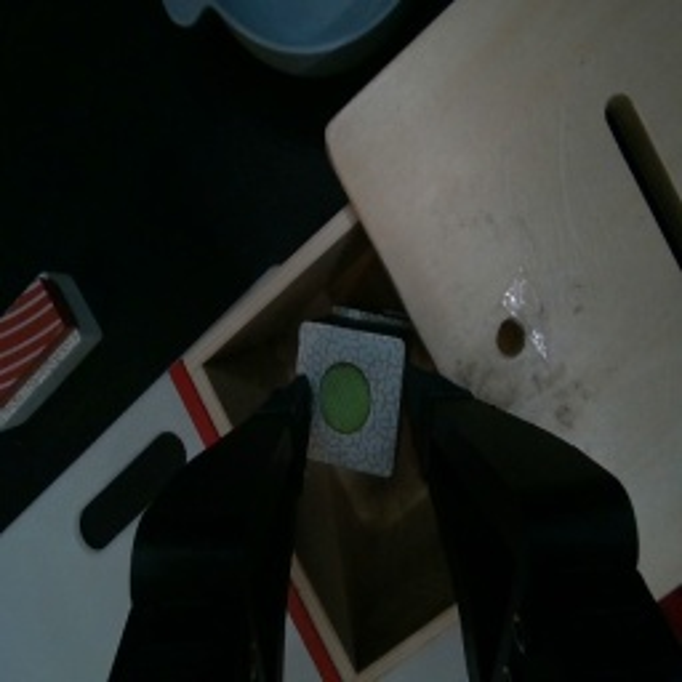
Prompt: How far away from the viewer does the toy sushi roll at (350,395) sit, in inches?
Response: about 5.2 in

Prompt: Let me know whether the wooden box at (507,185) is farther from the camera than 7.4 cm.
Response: yes

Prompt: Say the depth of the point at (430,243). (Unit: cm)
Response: about 14.1 cm

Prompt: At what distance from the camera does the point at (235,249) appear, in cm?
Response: about 24.9 cm

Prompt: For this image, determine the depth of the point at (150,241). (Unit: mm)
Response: about 252 mm

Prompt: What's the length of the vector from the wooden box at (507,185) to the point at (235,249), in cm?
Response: about 16.2 cm

